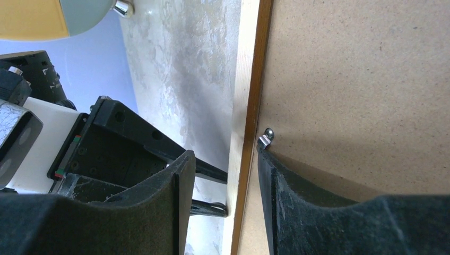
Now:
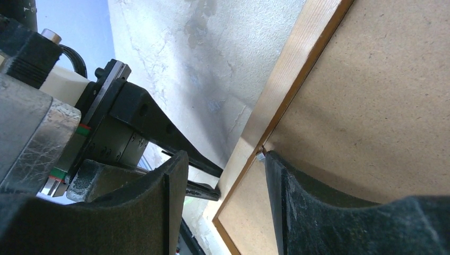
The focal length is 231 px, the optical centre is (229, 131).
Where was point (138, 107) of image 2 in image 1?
moved
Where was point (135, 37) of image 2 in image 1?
hidden
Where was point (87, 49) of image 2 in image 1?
hidden
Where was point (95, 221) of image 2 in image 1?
on the gripper
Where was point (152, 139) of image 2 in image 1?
moved
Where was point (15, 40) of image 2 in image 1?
moved
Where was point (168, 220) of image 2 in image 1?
on the gripper
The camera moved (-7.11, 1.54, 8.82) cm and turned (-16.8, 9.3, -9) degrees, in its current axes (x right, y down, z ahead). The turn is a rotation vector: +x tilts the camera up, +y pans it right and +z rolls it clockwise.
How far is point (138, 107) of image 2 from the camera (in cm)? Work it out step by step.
Match in image 1: it moved, so can't triangulate
Depth ≈ 12.5 cm
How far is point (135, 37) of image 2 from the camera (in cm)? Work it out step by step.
Match in image 1: hidden, so can't triangulate
Depth ≈ 32.5 cm
